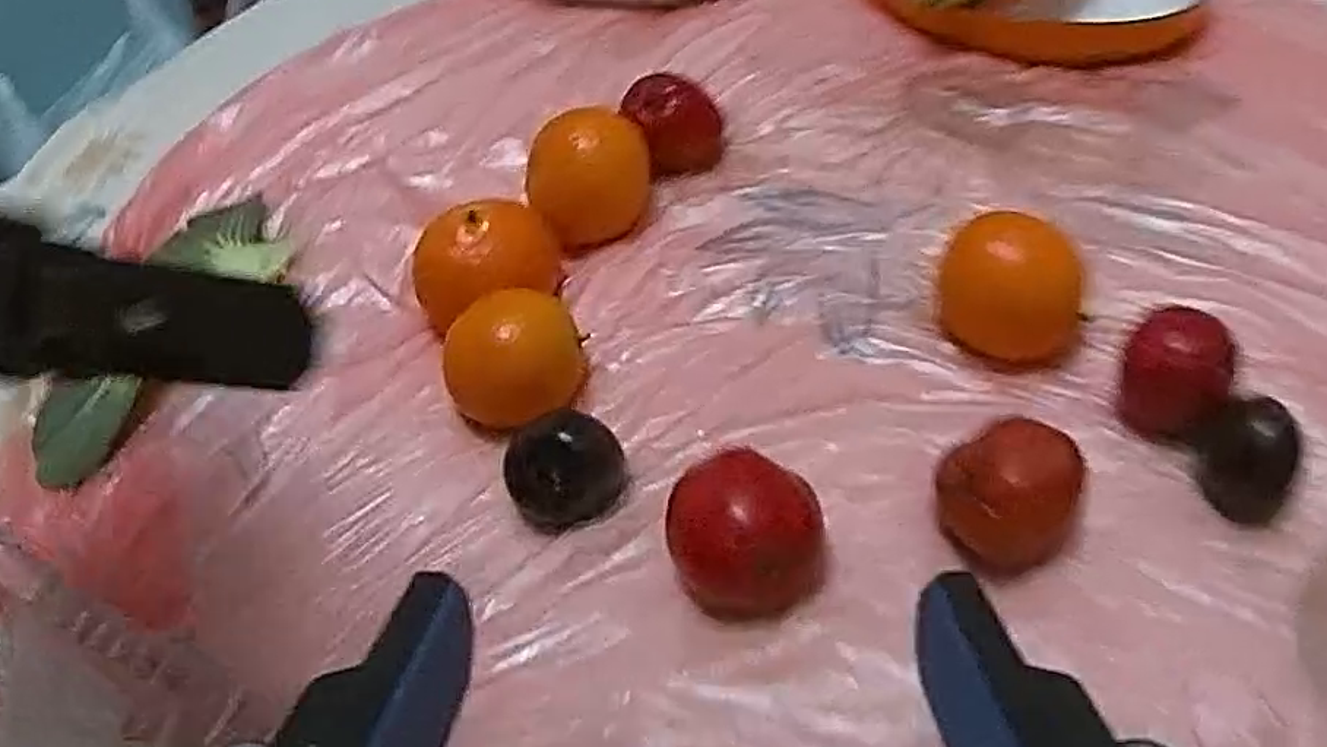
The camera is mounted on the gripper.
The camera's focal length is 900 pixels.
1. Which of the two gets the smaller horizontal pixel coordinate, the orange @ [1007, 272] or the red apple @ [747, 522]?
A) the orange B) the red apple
B
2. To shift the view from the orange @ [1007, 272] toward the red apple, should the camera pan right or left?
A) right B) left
B
